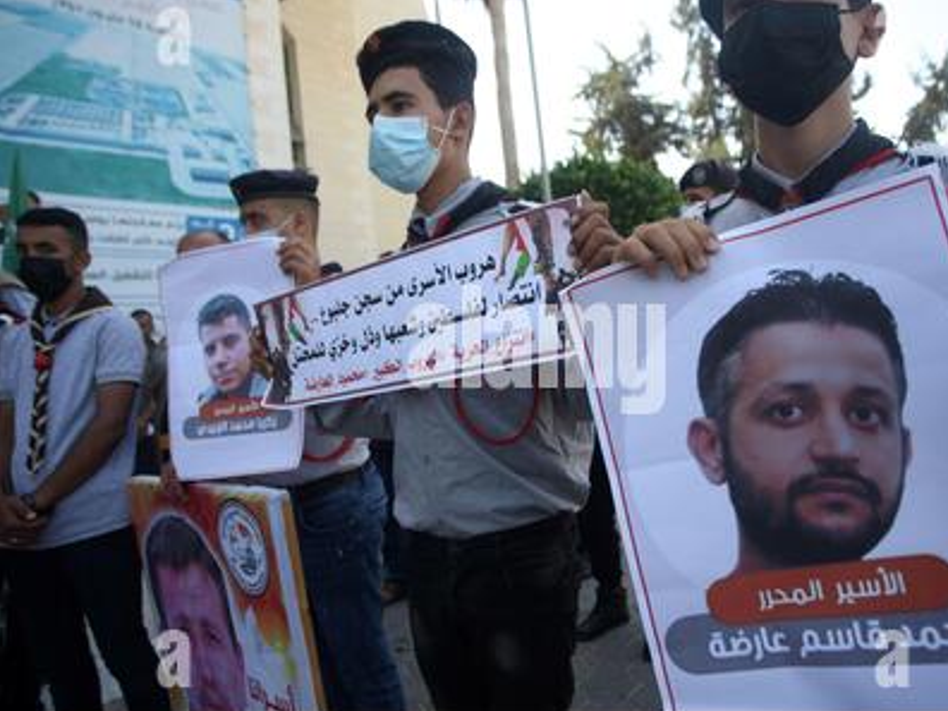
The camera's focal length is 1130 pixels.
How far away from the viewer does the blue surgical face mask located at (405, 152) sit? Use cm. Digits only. 182.7
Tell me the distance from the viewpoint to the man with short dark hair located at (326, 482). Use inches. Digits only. 87.2
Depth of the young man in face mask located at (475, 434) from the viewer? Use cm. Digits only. 170.9
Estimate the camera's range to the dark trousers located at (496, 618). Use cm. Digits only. 168.9
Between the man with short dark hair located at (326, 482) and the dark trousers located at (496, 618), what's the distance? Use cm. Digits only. 65.2
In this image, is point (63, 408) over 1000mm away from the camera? yes
